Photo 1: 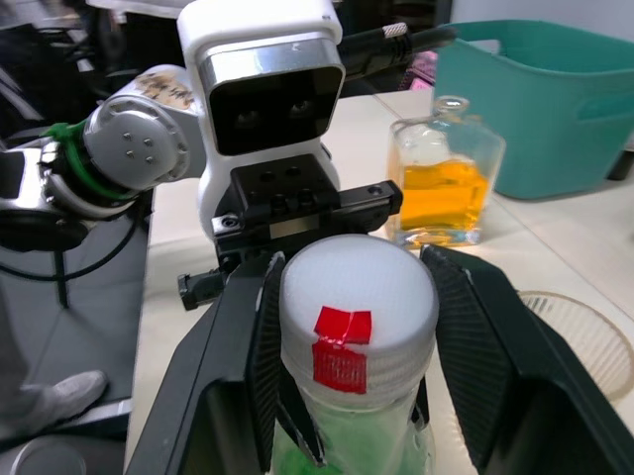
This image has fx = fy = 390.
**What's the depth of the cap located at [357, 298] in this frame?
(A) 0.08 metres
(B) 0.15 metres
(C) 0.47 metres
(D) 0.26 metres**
A

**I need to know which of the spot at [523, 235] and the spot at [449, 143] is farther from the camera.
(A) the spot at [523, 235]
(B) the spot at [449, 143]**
A

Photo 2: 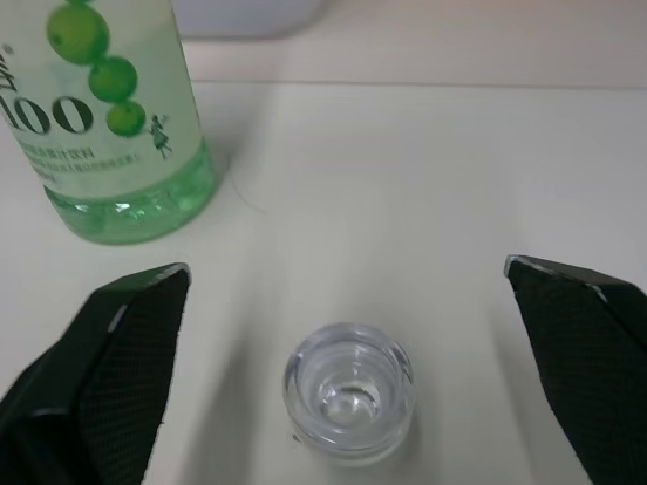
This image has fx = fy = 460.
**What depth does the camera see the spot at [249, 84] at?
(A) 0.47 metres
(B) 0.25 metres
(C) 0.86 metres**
B

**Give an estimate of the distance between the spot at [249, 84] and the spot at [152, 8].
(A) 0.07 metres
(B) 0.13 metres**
B

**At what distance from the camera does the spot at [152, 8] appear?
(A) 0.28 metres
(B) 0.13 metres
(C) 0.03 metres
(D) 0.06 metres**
B

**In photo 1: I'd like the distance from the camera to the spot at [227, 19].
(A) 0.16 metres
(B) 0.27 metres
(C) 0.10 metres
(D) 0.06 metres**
C

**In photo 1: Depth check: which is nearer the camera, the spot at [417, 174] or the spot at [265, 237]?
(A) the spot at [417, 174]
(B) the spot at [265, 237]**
B

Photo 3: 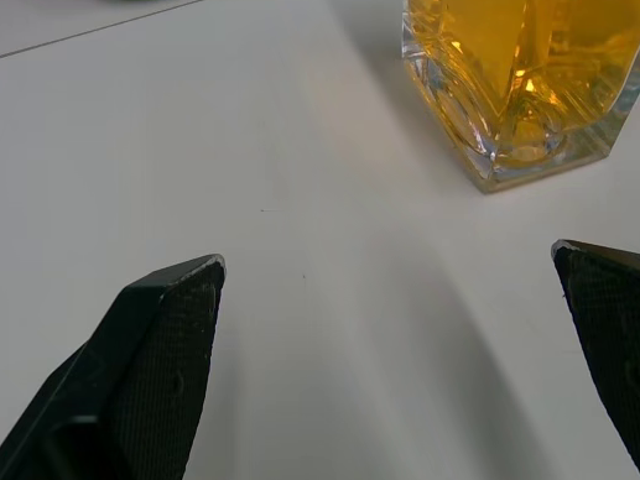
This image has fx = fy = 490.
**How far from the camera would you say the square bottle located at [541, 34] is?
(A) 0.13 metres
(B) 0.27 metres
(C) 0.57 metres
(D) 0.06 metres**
A

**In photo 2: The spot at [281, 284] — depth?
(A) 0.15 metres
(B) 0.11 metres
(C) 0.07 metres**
A

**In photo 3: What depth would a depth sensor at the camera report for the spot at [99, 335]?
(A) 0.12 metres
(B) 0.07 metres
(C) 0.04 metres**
B

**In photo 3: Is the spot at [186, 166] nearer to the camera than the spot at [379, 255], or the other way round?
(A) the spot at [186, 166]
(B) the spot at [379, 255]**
B

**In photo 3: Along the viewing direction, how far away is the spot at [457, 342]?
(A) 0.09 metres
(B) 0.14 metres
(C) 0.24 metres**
B

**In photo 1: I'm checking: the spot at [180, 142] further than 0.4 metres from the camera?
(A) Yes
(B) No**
B

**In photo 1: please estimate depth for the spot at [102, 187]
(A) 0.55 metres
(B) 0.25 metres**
B

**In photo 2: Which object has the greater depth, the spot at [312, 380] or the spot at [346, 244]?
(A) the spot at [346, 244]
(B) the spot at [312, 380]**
A

